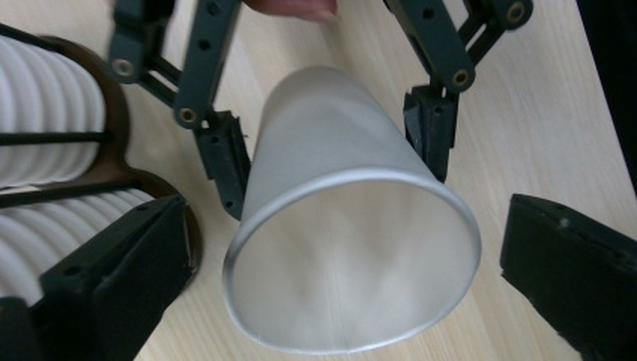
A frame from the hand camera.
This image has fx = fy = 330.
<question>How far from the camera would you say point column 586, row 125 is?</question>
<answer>~19.6cm.</answer>
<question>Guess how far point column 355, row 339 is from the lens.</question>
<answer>~11.3cm.</answer>
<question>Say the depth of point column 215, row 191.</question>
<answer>~23.0cm.</answer>
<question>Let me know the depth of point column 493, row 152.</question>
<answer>~20.4cm.</answer>
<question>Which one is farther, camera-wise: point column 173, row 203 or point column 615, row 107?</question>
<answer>Point column 615, row 107.</answer>
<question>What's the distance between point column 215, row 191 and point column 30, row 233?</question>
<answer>~10.5cm.</answer>
